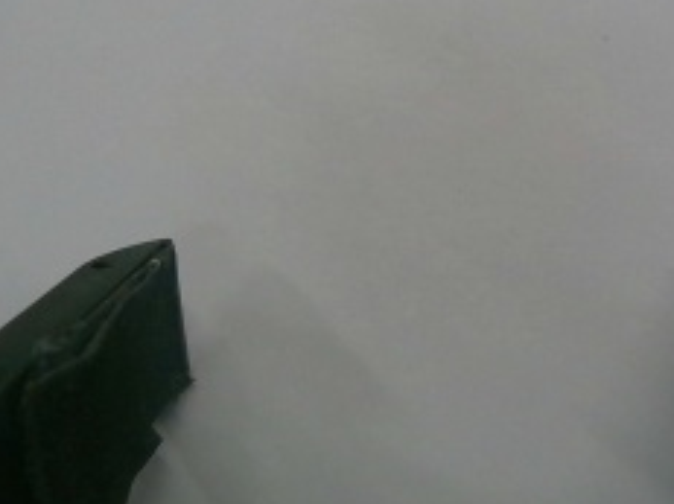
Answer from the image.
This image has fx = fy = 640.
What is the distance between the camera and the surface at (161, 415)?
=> Approximately 0.096 m
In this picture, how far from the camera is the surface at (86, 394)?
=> Approximately 0.072 m
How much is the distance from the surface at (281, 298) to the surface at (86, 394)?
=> Approximately 0.048 m
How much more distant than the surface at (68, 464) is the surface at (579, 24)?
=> Approximately 0.059 m
